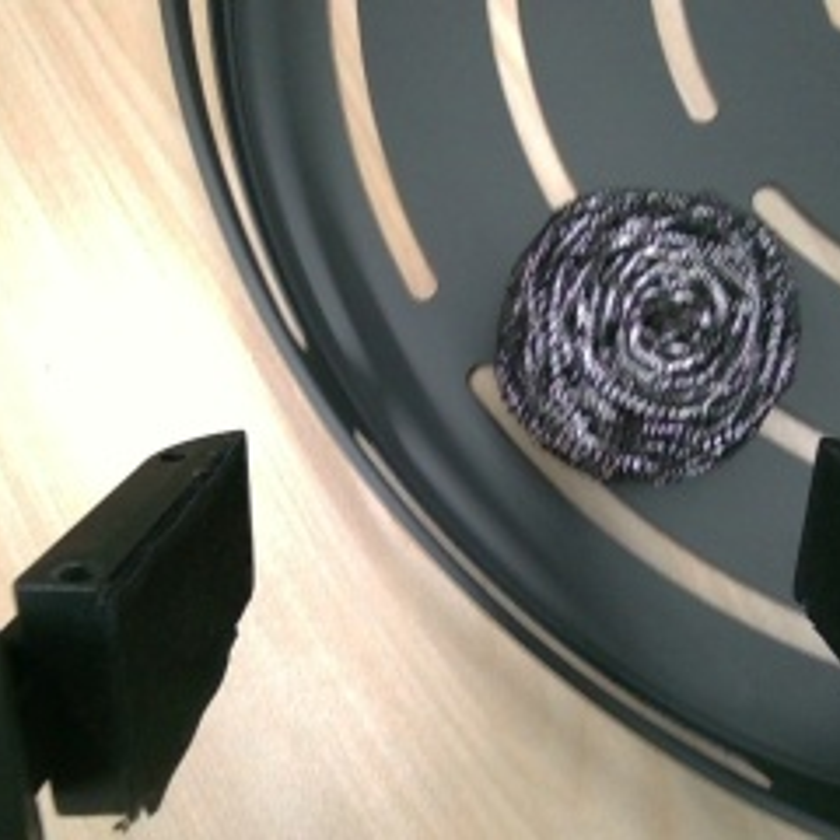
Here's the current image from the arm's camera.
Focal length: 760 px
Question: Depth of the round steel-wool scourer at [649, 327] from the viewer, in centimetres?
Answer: 14 cm from the camera.

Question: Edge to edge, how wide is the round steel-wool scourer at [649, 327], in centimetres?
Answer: About 6 cm across.

